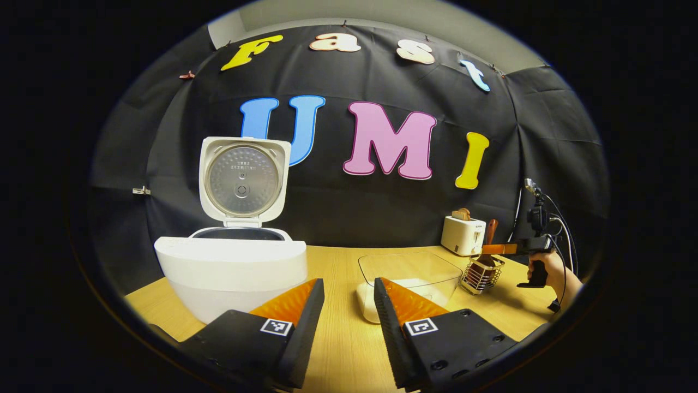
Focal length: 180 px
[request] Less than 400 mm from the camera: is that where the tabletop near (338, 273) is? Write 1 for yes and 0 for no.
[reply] 0
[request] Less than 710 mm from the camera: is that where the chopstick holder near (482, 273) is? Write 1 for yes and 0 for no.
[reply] 1
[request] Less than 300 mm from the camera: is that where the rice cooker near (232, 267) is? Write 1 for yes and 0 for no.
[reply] 1
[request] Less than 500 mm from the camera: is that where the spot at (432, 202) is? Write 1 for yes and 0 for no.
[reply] 0
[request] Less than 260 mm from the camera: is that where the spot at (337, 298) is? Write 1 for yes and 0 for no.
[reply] 0
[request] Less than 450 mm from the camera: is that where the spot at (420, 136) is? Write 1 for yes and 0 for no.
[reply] 0
